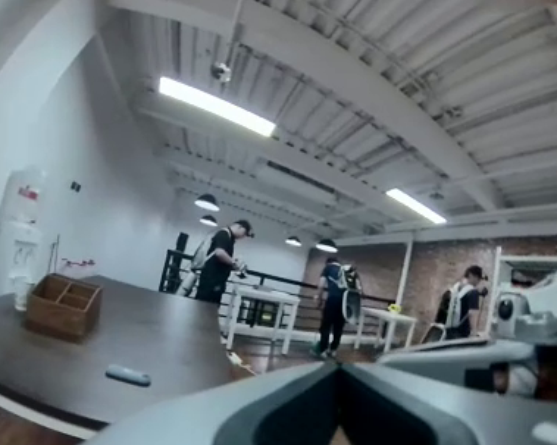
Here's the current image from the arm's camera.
Check whether the distance from the camera to the point at (415,300) exceeds 30 ft. -> no
The point at (409,275) vs the point at (228,140): is the first one nearer the camera? -> no
I want the depth gap: how far behind the point at (259,147) is the point at (140,194)? (Unit: feet) -> 2.9 ft
Can you tell me which is farther away, the point at (304,348) or the point at (319,169)? -> the point at (319,169)
Measure the straight-line distance from the point at (415,300) to the point at (409,275). (Unit: feet) -> 1.8 ft
Straight-line distance, the point at (259,147) to the point at (304,348)? (Unit: feet) -> 10.1 ft
